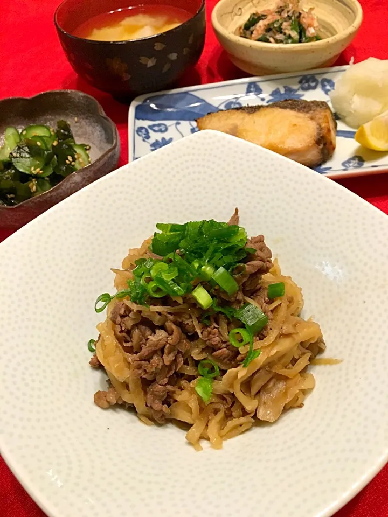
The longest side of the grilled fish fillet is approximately 9.7 cm.
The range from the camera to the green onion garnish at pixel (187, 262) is 34.3 cm.
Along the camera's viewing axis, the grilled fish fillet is 48.2 cm out.
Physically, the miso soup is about 9.8 cm in length.
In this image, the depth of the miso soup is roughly 57.0 cm.
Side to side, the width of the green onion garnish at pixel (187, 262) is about 5.6 cm.
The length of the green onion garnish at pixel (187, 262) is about 8.1 cm.
